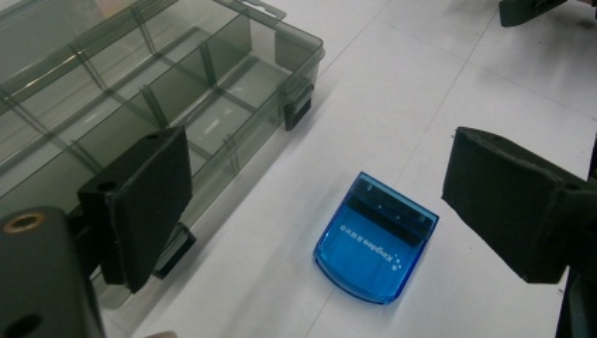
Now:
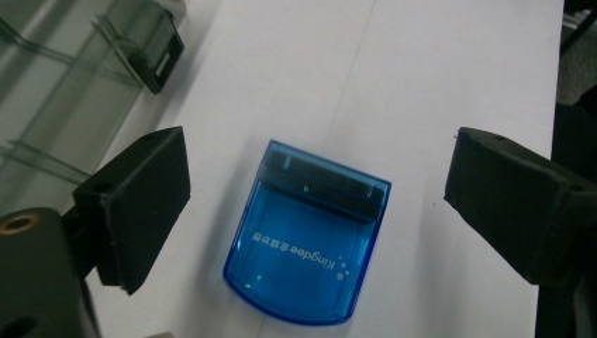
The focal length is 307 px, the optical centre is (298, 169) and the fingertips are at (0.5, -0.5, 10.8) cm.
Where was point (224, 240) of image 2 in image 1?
[313, 233]
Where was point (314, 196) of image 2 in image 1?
[385, 212]
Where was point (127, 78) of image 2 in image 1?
[277, 118]
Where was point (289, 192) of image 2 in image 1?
[368, 205]
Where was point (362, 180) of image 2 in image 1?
[418, 210]
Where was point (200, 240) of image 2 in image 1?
[297, 228]
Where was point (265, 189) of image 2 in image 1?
[352, 200]
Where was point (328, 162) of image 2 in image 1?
[397, 193]
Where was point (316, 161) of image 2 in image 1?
[388, 191]
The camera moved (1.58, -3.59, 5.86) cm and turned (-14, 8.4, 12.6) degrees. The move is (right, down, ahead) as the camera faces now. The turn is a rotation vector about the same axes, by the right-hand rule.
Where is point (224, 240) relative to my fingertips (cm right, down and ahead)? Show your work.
Same point in image 1: (313, 233)
Lens distortion: small
With the camera's turn undone = (313, 233) rotated by (14, -8.4, -12.6) degrees = (273, 158)
Disparity in y = 158 - 240 = -82 px
Pixels from centre = 158 - 169 = -11 px
Depth = (focal length * move down - pixels from centre * move ahead) / disparity = (307 * (-3.59) - (-11) * 5.86) / (-82) = (-1102.13 - (-64.46)) / (-82) = -1037.67 / (-82) = 12.7 cm
Right of the camera = (x - centre x) * depth / focal length = (224 - 298) * 12.7 / 307 = -3.1 cm
Down from the camera = (y - centre y) * depth / focal length = (240 - 169) * 12.7 / 307 = 2.9 cm
Offset = (right, down, depth) - fingertips = (-3.1, 2.9, 12.7) - (0.5, -0.5, 10.8) = (-3.6, 3.4, 1.9) cm
Between the fingers? no
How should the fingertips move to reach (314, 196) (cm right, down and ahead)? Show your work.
Same point in image 1: (385, 212)
Lens distortion: small
With the camera's turn undone = (385, 212) rotated by (14, -8.4, -12.6) degrees = (337, 122)
Disparity in y = 122 - 196 = -74 px
Pixels from centre = 122 - 169 = -47 px
Depth = (focal length * move down - pixels from centre * move ahead) / disparity = (307 * (-3.59) - (-47) * 5.86) / (-74) = (-1102.13 - (-275.42)) / (-74) = -826.71 / (-74) = 11.2 cm
Right of the camera = (x - centre x) * depth / focal length = (314 - 298) * 11.2 / 307 = 0.6 cm
Down from the camera = (y - centre y) * depth / focal length = (196 - 169) * 11.2 / 307 = 1.0 cm
Offset = (right, down, depth) - fingertips = (0.6, 1.0, 11.2) - (0.5, -0.5, 10.8) = (0.1, 1.5, 0.4) cm
Between the fingers? maybe
